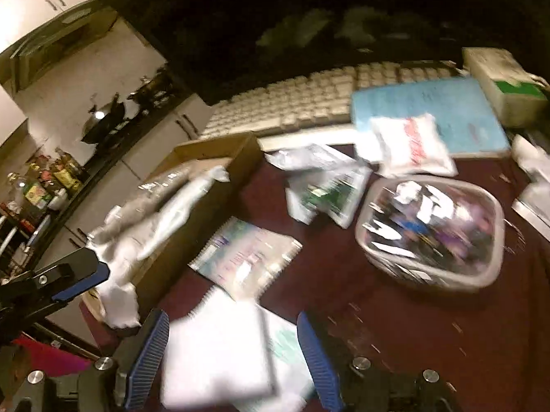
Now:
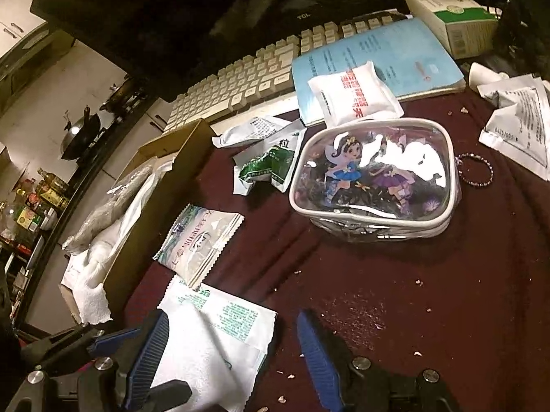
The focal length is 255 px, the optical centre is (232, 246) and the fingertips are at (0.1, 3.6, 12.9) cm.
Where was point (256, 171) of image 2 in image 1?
[318, 201]
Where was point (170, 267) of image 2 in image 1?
[214, 280]
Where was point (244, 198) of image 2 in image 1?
[305, 226]
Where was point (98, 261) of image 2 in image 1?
[126, 258]
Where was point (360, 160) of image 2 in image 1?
[419, 211]
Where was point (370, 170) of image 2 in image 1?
[432, 224]
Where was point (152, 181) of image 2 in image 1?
[201, 187]
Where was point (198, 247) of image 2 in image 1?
[253, 267]
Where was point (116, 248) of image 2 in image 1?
[150, 248]
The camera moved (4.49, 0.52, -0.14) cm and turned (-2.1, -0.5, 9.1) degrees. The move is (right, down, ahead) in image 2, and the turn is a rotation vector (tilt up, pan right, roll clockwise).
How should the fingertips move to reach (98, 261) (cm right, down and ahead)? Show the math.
Same point in image 1: (126, 258)
Lens distortion: too large to triangulate
Estimated depth ≈ 26.3 cm
Right of the camera ≈ -15.5 cm
Down from the camera ≈ 1.7 cm
Offset = (right, down, depth) - fingertips = (-15.5, 1.7, 26.3) - (0.1, 3.6, 12.9) = (-15.6, -1.9, 13.4) cm
Between the fingers? no
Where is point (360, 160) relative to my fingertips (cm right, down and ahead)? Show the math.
Same point in image 1: (419, 211)
Lens distortion: too large to triangulate
Estimated depth ≈ 12.2 cm
Right of the camera ≈ 7.0 cm
Down from the camera ≈ -4.8 cm
Offset = (right, down, depth) - fingertips = (7.0, -4.8, 12.2) - (0.1, 3.6, 12.9) = (6.9, -8.4, -0.7) cm
Between the fingers? no
